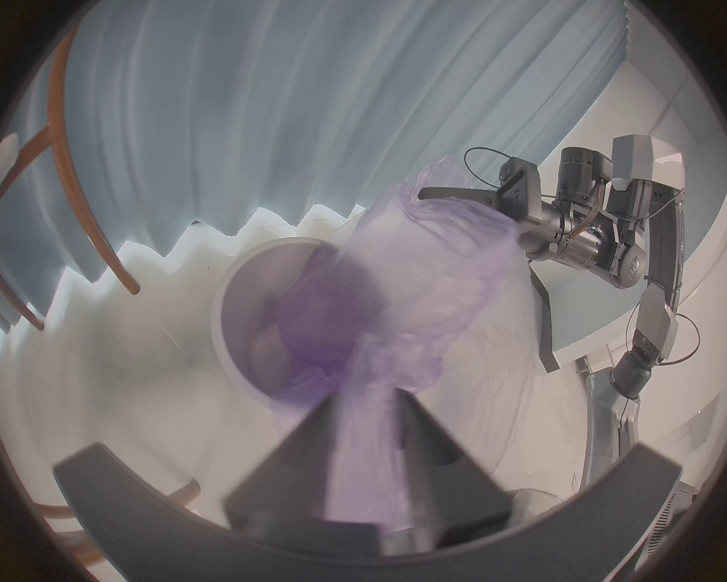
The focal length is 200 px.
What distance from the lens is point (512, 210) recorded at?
14.3 cm

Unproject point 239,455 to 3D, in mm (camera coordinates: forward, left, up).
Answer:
(252, 226, -299)

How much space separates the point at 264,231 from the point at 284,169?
194mm

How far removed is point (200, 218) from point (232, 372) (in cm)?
48.2

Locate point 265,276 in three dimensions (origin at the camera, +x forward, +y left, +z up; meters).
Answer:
(0.270, 0.145, 0.022)

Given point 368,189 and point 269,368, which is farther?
point 368,189

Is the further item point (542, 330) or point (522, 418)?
point (542, 330)

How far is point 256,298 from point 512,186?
36.0 cm

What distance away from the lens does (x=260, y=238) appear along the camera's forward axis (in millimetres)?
524

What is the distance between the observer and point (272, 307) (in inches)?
14.02

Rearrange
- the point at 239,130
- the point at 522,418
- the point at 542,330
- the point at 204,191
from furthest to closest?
the point at 542,330, the point at 522,418, the point at 204,191, the point at 239,130

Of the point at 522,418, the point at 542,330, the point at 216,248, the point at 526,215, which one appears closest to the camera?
the point at 526,215

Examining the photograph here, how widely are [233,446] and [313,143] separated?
2.123 ft

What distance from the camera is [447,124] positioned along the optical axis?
0.507 m

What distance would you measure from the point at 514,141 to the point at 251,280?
136.9 cm

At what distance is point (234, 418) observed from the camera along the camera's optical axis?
28.5 cm

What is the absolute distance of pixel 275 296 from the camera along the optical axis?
1.096ft

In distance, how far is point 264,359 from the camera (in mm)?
363

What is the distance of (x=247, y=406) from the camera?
30.8 cm

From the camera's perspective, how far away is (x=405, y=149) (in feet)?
1.848

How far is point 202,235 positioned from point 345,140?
486mm

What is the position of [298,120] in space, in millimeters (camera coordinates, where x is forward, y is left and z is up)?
(341, 145, 382)
